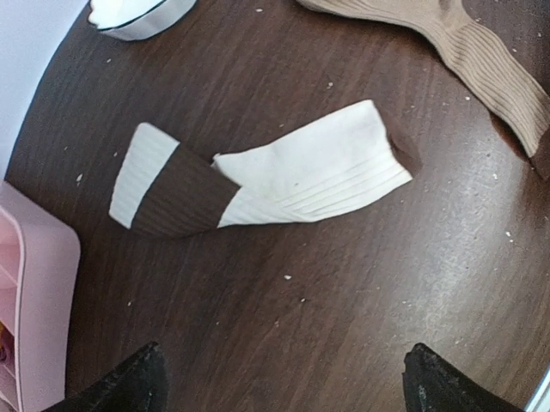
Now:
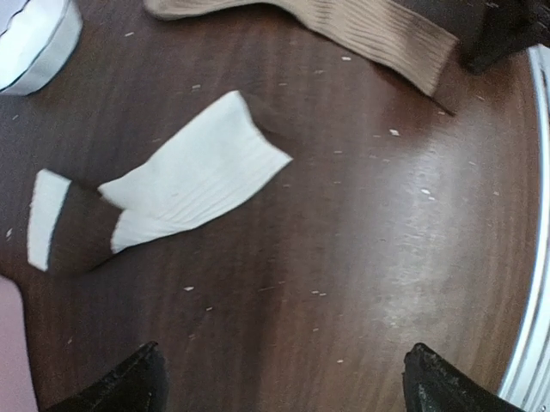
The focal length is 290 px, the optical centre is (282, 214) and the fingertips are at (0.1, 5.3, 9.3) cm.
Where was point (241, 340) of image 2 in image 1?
[325, 335]
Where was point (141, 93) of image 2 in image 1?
[269, 74]
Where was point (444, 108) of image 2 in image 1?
[537, 171]
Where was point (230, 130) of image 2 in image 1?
[363, 138]
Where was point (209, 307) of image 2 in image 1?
[302, 299]
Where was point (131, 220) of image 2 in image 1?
[245, 198]
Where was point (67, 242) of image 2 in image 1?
[163, 204]
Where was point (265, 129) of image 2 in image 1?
[395, 145]
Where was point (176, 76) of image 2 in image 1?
[309, 68]
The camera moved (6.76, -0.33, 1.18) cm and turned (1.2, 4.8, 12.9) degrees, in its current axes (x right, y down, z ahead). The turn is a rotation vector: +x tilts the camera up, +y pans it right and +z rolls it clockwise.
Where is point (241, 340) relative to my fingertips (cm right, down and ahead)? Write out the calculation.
Same point in image 1: (325, 335)
Lens distortion: too large to triangulate
Estimated depth ~ 20.1 cm
Right of the camera ~ -3.0 cm
Down from the camera ~ 9.4 cm
From the fingertips = (right, down, depth) - fingertips = (-3.0, 9.4, 20.1) - (0.1, 5.3, 9.3) = (-3.1, 4.1, 10.8) cm
Between the fingers? no
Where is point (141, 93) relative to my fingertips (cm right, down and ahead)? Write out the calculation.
Same point in image 1: (269, 74)
Lens distortion: too large to triangulate
Estimated depth ~ 21.8 cm
Right of the camera ~ -12.3 cm
Down from the camera ~ -10.6 cm
From the fingertips = (right, down, depth) - fingertips = (-12.3, -10.6, 21.8) - (0.1, 5.3, 9.3) = (-12.4, -15.9, 12.5) cm
Between the fingers? no
